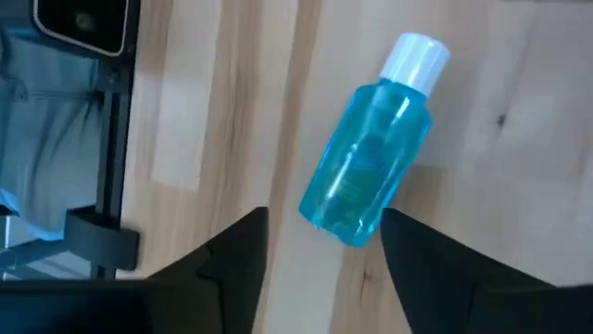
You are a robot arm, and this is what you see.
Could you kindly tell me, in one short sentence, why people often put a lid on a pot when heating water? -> A lid keeps heat in, so the water boils sooner.
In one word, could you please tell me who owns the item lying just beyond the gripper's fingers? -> Unknown
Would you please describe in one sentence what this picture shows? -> A translucent blue bottle with a white cap lies on a light surface with brown streaks, just beyond two dark gripper fingers.
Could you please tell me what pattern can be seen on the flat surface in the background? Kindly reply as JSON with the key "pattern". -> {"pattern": "wood grain"}
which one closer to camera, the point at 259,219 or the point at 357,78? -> the point at 259,219
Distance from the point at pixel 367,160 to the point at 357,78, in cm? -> approximately 4.3 centimeters
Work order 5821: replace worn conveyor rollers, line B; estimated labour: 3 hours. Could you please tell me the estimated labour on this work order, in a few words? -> 3 hours
